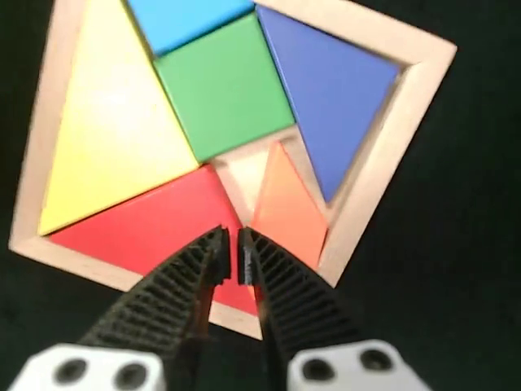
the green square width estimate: 36 mm
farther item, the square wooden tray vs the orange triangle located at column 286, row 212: The orange triangle
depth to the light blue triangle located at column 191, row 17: 116 mm
